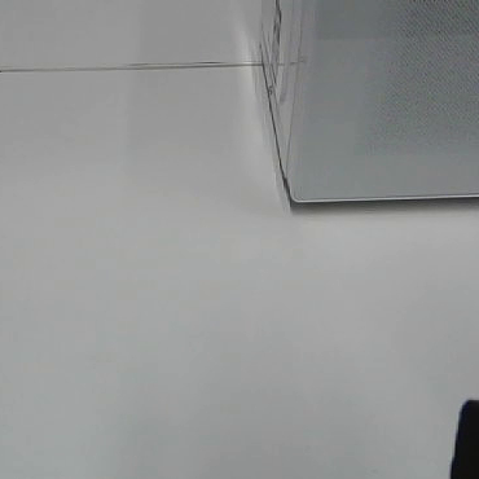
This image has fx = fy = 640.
1. which way to nudge the arm for the microwave near 445,105, left or right
Tell me briefly.
Right.
2. how far forward must the claw go to be level with the microwave near 445,105
(Unit: cm) Tell me briefly.
Roughly 33.3 centimeters.
3. Would you say the end effector should go up or down, in its camera view, to point directly at the microwave near 445,105? Tell me briefly.
Nudge it up.
